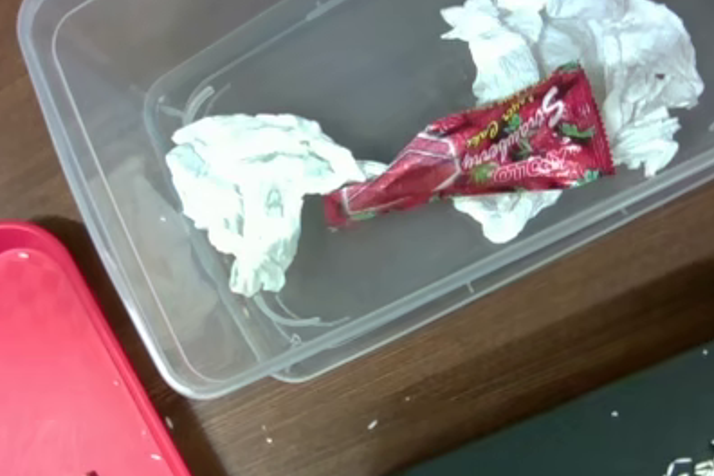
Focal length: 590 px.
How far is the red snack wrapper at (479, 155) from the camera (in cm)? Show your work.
Real size: about 13.2 cm
Edges: (327, 207), (599, 116)
Apparent size = sqrt((599 - 327)^2 + (207 - 116)^2) = 287 px
Distance = focal length * real size / apparent size = 590 * 13.2 / 287 = 27.1 cm
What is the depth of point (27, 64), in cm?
23.5
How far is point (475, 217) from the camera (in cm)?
28.9
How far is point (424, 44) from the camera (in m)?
0.311
